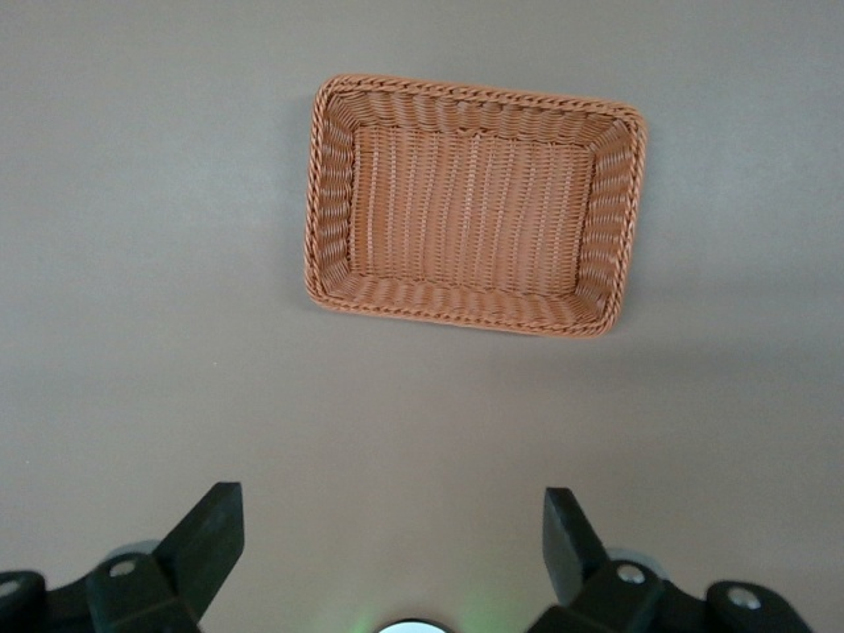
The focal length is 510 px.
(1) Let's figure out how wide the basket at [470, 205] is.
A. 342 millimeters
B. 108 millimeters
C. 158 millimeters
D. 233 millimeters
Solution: A
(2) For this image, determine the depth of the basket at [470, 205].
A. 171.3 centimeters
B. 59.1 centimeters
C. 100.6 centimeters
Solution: B
